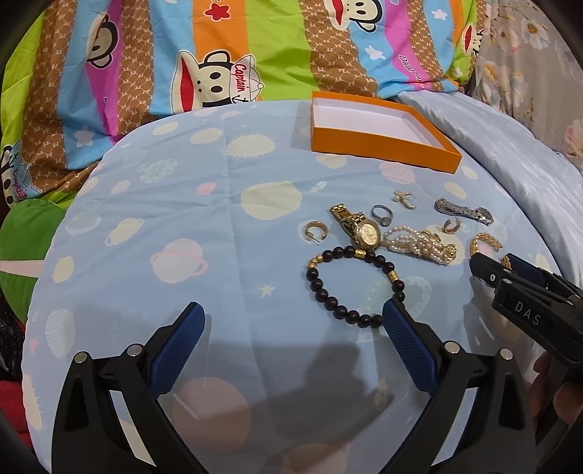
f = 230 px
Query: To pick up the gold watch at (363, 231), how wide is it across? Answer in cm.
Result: Roughly 2.0 cm.
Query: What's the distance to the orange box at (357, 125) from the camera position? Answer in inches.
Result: Roughly 12.4 in.
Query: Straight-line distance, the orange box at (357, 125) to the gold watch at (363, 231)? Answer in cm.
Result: Roughly 23.7 cm.
